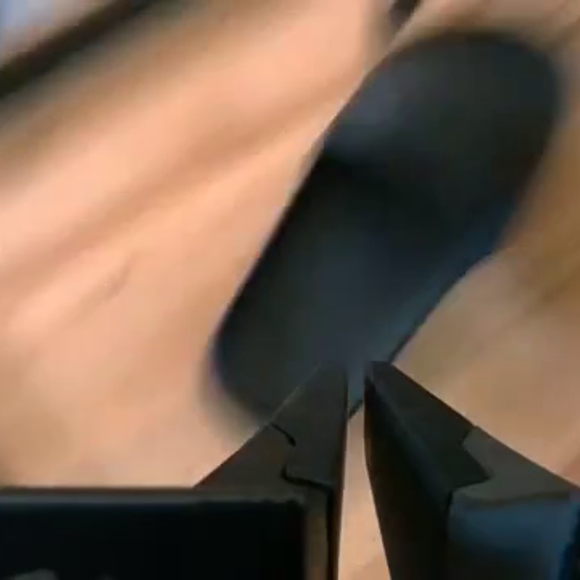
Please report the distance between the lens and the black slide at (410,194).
28.8 centimeters
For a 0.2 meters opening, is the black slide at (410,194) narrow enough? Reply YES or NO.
YES
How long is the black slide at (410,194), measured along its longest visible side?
22.6 centimeters
